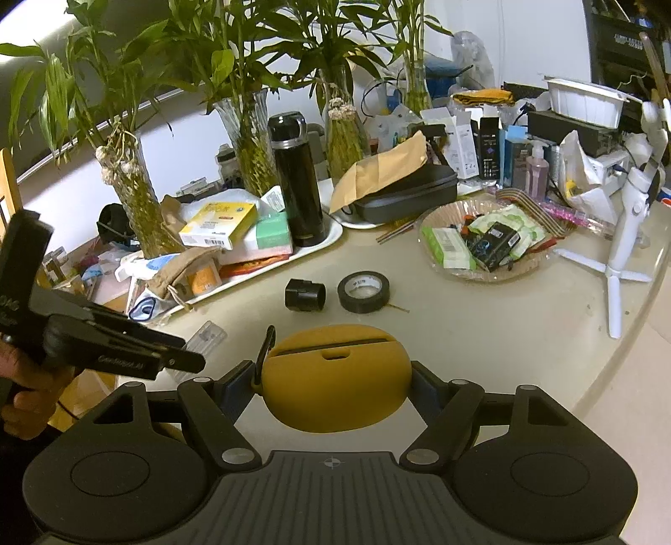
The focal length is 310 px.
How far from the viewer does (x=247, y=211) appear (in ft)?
1.687

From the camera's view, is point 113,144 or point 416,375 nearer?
point 416,375

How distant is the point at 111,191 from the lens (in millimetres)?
887

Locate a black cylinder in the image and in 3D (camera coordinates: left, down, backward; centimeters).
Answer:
(305,296), at (3.5, 0.7, -41.3)

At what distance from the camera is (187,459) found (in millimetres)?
51

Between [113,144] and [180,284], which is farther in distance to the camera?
[180,284]

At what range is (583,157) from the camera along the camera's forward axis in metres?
0.409

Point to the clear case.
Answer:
(206, 336)

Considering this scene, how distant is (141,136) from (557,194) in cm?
125.6

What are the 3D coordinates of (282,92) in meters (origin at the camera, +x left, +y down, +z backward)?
(0.178, -0.712, -0.961)

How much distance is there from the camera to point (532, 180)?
1.758 feet

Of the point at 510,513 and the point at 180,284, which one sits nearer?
the point at 510,513

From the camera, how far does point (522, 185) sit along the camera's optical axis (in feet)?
1.886

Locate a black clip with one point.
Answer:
(264,349)

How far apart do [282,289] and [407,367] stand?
390mm

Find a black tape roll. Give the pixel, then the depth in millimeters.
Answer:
(363,291), 447 millimeters

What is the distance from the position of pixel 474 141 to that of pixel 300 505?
0.770 meters

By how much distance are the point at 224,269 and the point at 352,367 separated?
47.1 centimetres

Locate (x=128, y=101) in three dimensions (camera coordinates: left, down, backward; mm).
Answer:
(368, -343, -403)

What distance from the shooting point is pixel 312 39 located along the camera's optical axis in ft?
1.559

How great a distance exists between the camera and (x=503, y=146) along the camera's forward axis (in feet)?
1.910
